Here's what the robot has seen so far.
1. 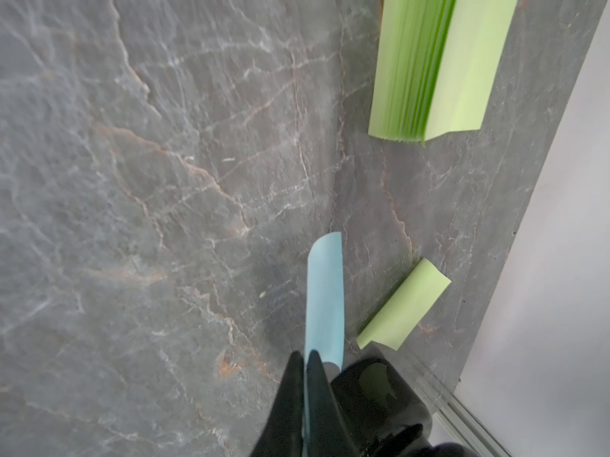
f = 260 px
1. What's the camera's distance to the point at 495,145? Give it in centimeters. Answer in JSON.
{"value_cm": 18.7}
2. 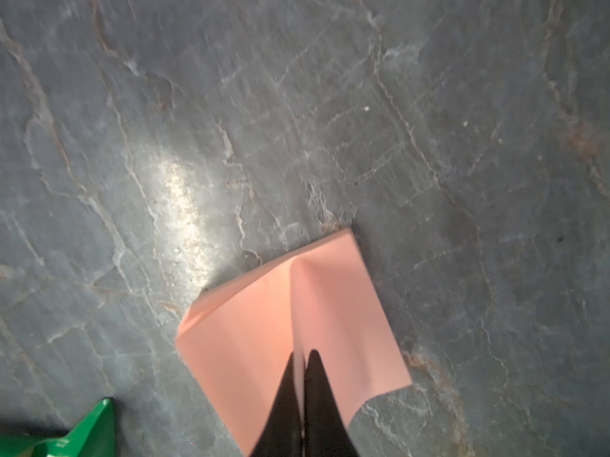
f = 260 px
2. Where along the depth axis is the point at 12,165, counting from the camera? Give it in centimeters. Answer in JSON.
{"value_cm": 10.4}
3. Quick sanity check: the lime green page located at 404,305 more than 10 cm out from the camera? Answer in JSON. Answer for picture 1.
{"value": true}
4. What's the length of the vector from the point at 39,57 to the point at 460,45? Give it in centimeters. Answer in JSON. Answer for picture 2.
{"value_cm": 15.7}
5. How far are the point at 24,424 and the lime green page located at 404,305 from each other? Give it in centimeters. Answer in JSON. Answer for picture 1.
{"value_cm": 21.1}
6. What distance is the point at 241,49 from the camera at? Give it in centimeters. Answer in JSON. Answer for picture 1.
{"value_cm": 8.8}
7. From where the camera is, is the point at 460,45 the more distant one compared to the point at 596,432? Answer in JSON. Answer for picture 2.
{"value": false}
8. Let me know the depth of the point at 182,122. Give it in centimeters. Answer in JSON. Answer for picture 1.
{"value_cm": 8.8}
